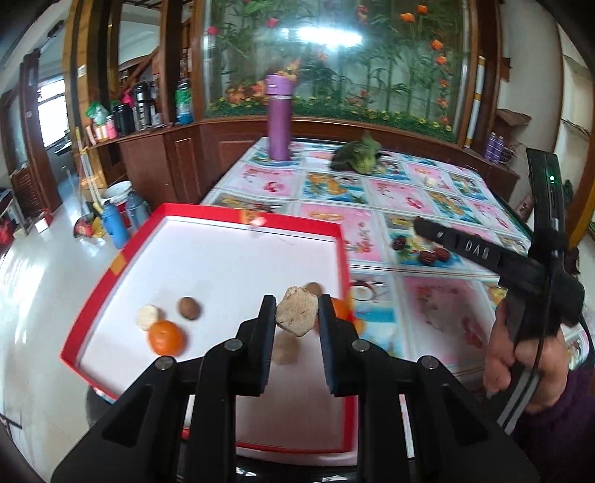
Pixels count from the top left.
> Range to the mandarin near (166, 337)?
Roughly 15.3 cm.
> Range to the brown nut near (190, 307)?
Roughly 18.6 cm.
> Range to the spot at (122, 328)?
Roughly 17.1 cm.
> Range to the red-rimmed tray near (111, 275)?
Roughly 19.6 cm.
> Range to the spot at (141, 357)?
Roughly 15.5 cm.
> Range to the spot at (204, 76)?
Roughly 107.3 cm.
